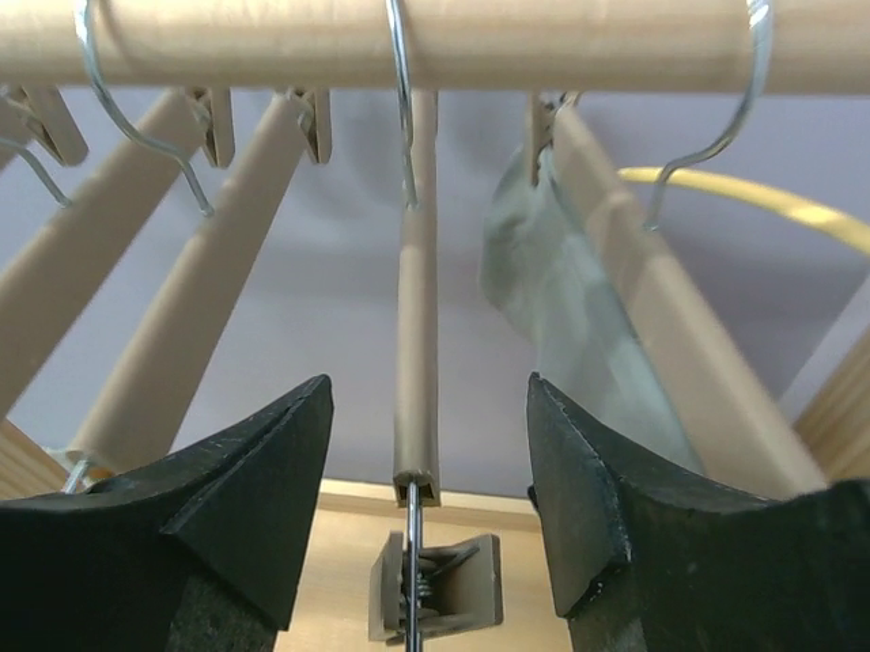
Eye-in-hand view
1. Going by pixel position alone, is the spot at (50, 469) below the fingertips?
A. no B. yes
B
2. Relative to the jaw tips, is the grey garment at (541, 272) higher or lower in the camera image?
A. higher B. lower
A
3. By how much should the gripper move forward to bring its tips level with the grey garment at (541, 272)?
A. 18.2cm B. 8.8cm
B
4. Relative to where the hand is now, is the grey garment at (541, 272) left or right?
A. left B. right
B
